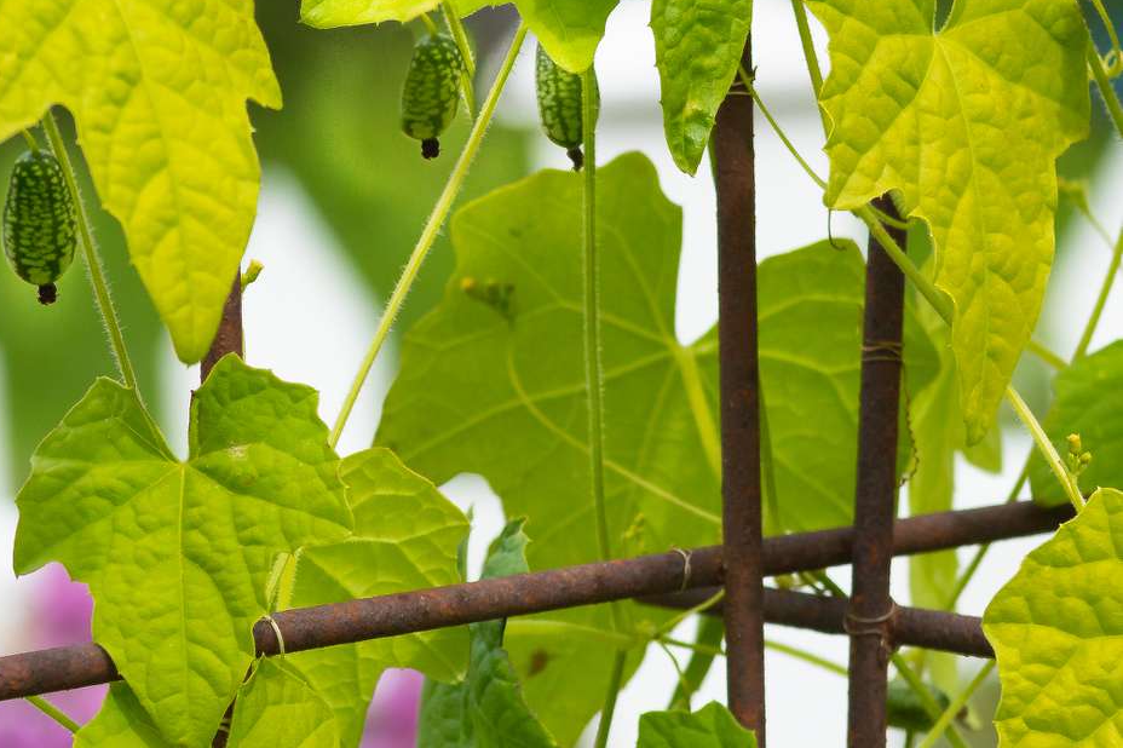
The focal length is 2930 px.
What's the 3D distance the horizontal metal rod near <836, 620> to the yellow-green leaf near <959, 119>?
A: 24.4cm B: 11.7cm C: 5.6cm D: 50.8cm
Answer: B
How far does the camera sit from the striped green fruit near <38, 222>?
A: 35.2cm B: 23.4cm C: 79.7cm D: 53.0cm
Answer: D
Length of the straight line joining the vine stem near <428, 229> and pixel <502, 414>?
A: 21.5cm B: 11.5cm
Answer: B
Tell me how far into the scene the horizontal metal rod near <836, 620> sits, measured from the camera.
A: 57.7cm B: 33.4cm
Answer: A
